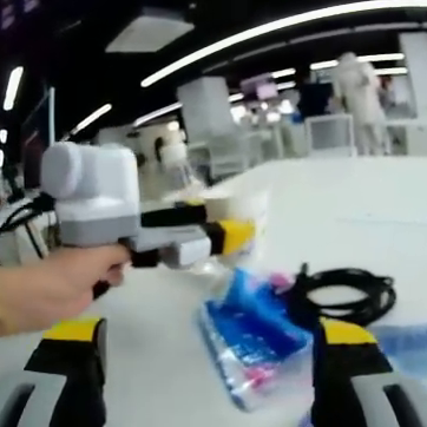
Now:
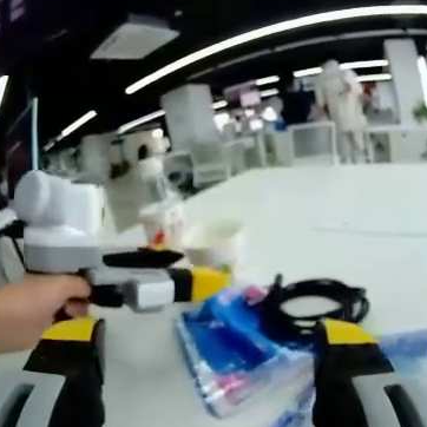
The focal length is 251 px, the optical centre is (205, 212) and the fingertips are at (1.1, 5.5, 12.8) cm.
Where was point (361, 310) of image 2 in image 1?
[388, 300]
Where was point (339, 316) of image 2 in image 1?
[364, 307]
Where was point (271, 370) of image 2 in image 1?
[302, 361]
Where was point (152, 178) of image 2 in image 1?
[175, 165]
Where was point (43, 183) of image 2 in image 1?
[73, 152]
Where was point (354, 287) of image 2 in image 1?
[381, 276]
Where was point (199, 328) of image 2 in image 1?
[224, 317]
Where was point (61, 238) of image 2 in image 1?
[96, 210]
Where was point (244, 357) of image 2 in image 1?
[273, 347]
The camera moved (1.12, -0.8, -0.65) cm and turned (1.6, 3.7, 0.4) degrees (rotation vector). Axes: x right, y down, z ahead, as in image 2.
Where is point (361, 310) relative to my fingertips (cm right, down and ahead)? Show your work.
Match in image 1: (388, 300)
Lens distortion: too large to triangulate
Depth by eye: about 19.0 cm
Right of the camera: about 14.7 cm
Down from the camera: about 9.2 cm
Offset = (right, down, depth) - fingertips = (14.7, 9.2, 19.0) - (1.1, 5.5, 12.8) = (13.6, 3.7, 6.2) cm
Between the fingers? no
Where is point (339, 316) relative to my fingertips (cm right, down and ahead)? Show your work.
Match in image 1: (364, 307)
Lens distortion: too large to triangulate
Depth by eye: about 19.5 cm
Right of the camera: about 12.4 cm
Down from the camera: about 9.7 cm
Offset = (right, down, depth) - fingertips = (12.4, 9.7, 19.5) - (1.1, 5.5, 12.8) = (11.3, 4.2, 6.7) cm
Between the fingers? no
